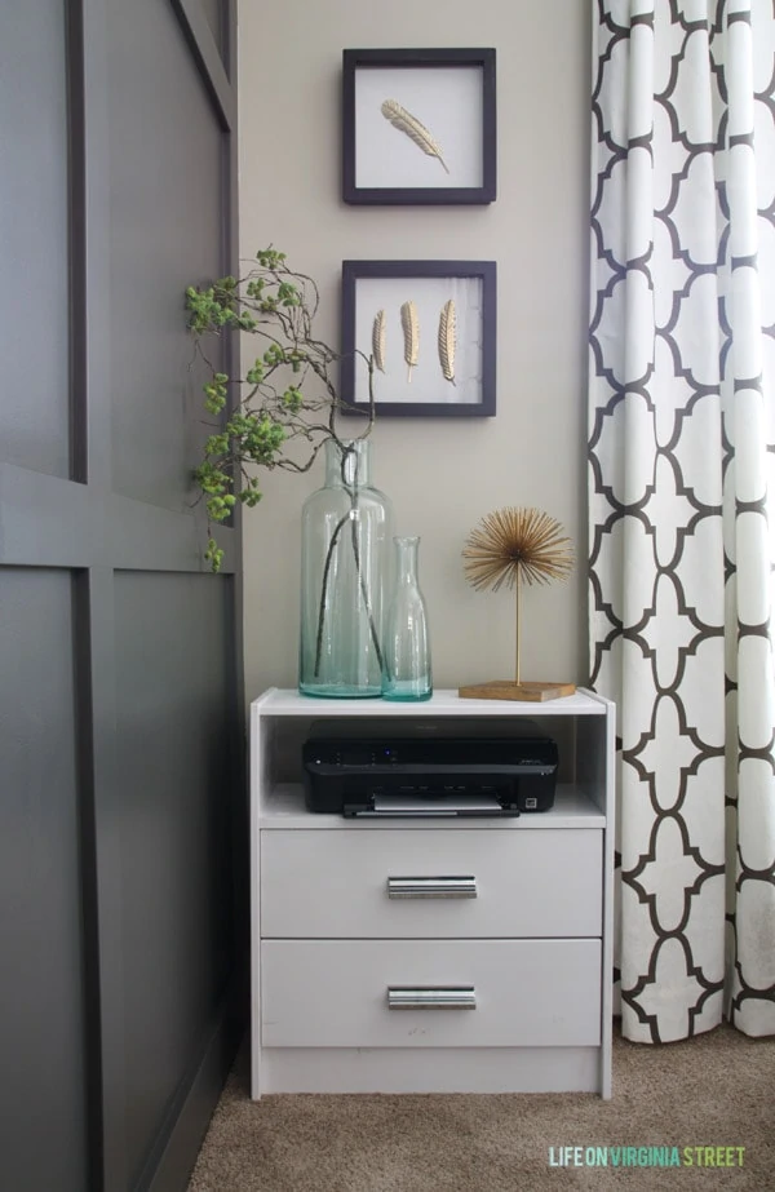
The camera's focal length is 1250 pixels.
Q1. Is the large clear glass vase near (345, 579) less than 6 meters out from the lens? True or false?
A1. true

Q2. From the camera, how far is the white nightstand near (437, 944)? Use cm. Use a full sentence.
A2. From where the picture was taken, the white nightstand near (437, 944) is about 211.3 centimeters away.

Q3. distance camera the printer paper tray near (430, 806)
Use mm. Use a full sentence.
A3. From the viewpoint of this photo, the printer paper tray near (430, 806) is 2107 millimeters away.

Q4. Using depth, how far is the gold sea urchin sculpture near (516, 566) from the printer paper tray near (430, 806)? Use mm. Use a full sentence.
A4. The direct distance between the gold sea urchin sculpture near (516, 566) and the printer paper tray near (430, 806) works out to 510 millimeters.

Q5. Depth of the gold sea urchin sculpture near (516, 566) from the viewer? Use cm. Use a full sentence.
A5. Seen from the camera, the gold sea urchin sculpture near (516, 566) lies at a depth of 235.7 centimeters.

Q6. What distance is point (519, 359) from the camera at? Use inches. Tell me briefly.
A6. Measured from the camera, point (519, 359) is 96.7 inches away.

